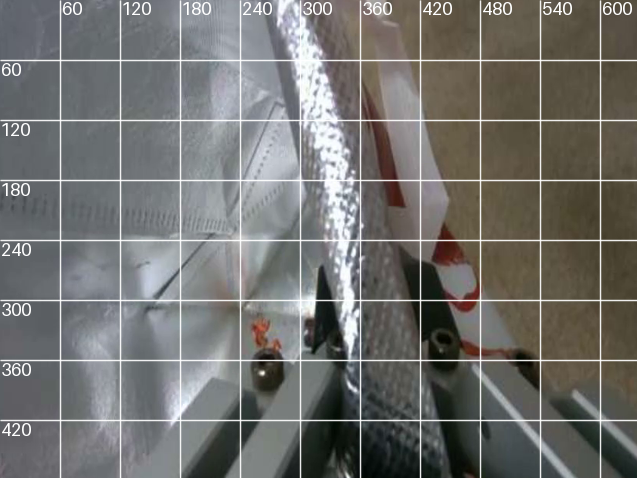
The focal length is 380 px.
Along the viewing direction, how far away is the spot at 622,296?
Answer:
466 mm
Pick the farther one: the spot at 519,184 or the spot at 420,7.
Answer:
the spot at 420,7
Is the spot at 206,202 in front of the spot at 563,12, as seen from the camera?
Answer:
yes
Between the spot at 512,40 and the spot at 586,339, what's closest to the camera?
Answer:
the spot at 586,339
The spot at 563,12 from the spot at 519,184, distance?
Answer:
366 mm
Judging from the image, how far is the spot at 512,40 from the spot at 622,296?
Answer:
479 mm
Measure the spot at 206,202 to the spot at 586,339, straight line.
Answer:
475 mm
